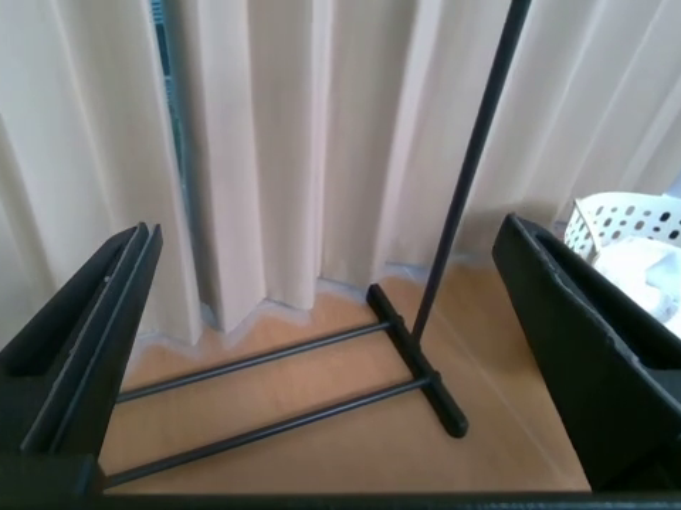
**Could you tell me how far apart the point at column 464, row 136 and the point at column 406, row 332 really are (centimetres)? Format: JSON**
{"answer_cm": 44.7}

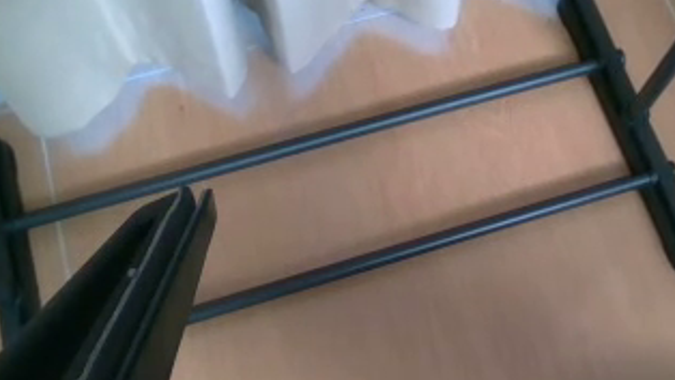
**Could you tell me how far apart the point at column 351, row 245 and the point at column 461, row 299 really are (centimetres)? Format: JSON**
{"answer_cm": 14.2}

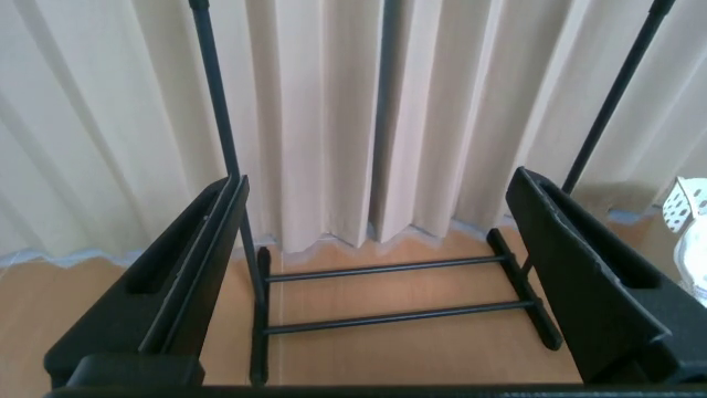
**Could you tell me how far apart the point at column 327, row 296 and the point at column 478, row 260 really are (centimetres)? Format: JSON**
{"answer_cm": 48.5}

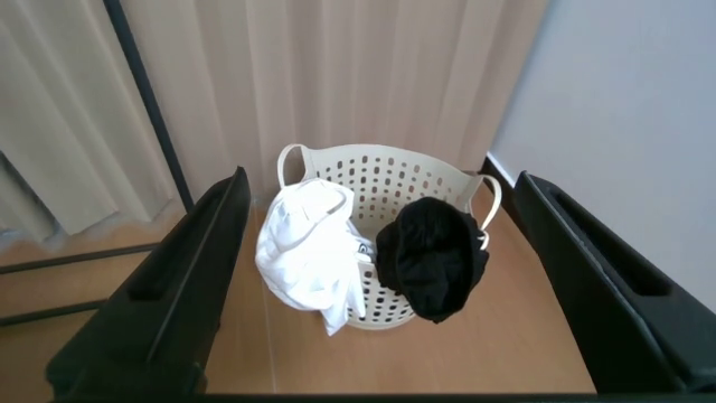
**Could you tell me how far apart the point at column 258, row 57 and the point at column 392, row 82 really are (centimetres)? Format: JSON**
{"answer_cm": 36.6}

